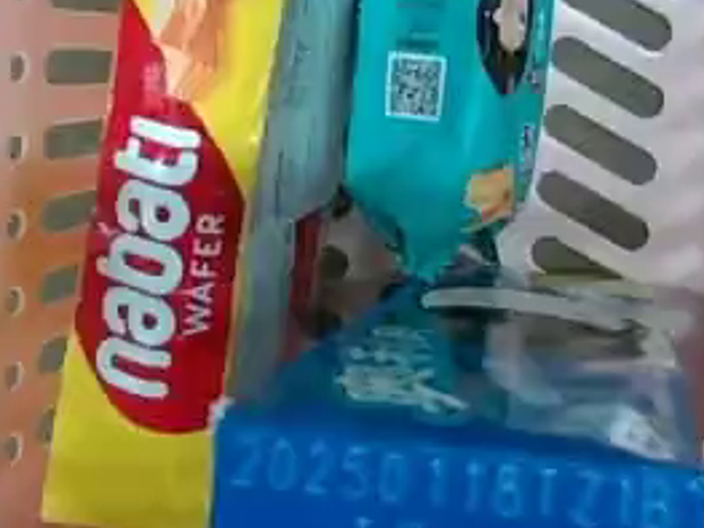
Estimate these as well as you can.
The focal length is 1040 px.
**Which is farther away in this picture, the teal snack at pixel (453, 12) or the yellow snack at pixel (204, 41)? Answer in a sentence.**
The teal snack is farther.

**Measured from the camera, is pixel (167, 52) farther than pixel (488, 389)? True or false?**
True.

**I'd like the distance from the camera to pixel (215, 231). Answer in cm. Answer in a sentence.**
It's 20 cm away.

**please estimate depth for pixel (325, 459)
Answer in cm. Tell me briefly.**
About 12 cm from the camera.

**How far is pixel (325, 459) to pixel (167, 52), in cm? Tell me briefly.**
Best guess: 10 cm.

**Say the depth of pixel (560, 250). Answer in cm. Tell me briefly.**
Maybe 28 cm.

